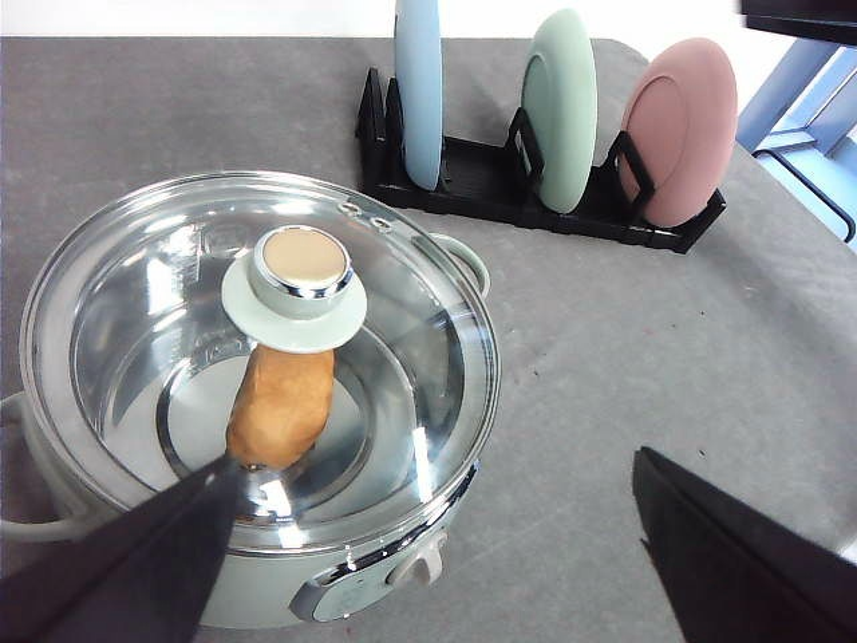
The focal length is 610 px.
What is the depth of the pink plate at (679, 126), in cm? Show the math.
Actual size: about 19.5 cm
Edges: (666, 226), (690, 39)
Size in the image = sqrt((690 - 666)^2 + (226 - 39)^2) = 189 px
Depth = focal length * actual size / size in the image = 610 * 19.5 / 189 = 62.9 cm
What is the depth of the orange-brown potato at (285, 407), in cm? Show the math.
Actual size: about 5.4 cm
Edges: (234, 402), (328, 413)
Size in the image = sqrt((328 - 234)^2 + (413 - 402)^2) = 95 px
Depth = focal length * actual size / size in the image = 610 * 5.4 / 95 = 34.7 cm
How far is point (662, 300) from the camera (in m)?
0.686
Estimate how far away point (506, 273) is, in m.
0.635
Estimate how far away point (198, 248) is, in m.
0.385
